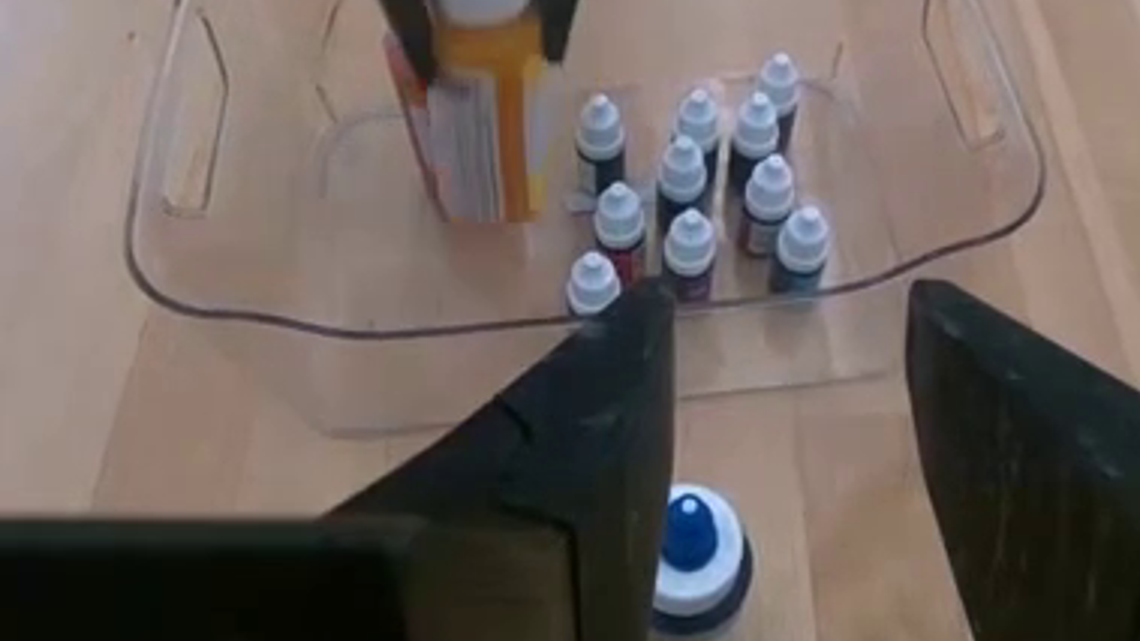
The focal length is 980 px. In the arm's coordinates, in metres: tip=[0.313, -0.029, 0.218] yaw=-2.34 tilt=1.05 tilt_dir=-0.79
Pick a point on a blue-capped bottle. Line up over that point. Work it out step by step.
Blue-capped bottle: at (693, 555)
Going straight down, the gripper lands: below the image
Error right in the image ~ -0.005 m
Error up in the image ~ 0.025 m
Image right, in the arm's axes = (cos(yaw), sin(yaw)) = (cos(-2.34), sin(-2.34)) = (-0.696, -0.718)
Image up, in the arm's axes = (-sin(yaw), cos(yaw)) = (0.718, -0.696)
Move = error right * image right + error up * image up = -0.005 * (-0.696, -0.718) + 0.025 * (0.718, -0.696) = (0.021, -0.014) m
Target = tip + move = (0.313, -0.029) + (0.021, -0.014) = (0.334, -0.043) m
Distance to move = sqrt(0.021**2 + (-0.014)**2) = 0.025 m
Lined up to begin with (within 0.02 m)? 0.025 >= 0.02, so no
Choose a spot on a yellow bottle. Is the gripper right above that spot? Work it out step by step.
Yellow bottle: at (491, 67)
Going straight down, the gripper lands: below the image
Error right in the image ~ -0.065 m
Error up in the image ~ 0.149 m
Image right, in the arm's axes = (cos(yaw), sin(yaw)) = (cos(-2.34), sin(-2.34)) = (-0.696, -0.718)
Image up, in the arm's axes = (-sin(yaw), cos(yaw)) = (0.718, -0.696)
Move = error right * image right + error up * image up = -0.065 * (-0.696, -0.718) + 0.149 * (0.718, -0.696) = (0.152, -0.057) m
Target = tip + move = (0.313, -0.029) + (0.152, -0.057) = (0.465, -0.086) m
Distance to move = sqrt(0.152**2 + (-0.057)**2) = 0.162 m
Lined up (within 0.02 m)? 0.162 >= 0.02, so no
